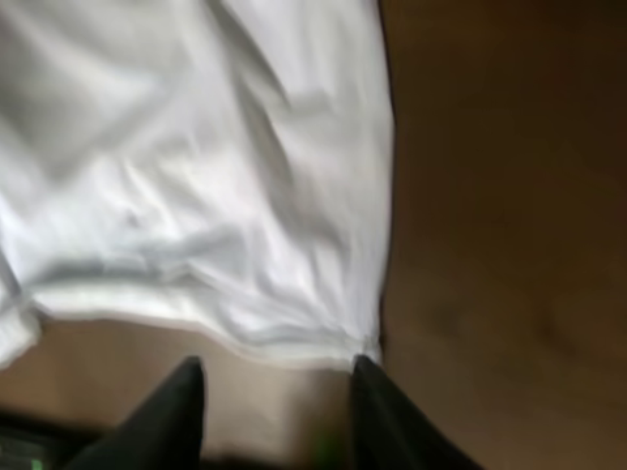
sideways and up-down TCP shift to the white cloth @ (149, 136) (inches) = left 4, then up 0
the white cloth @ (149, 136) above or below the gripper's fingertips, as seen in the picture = above
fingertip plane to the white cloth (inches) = 10
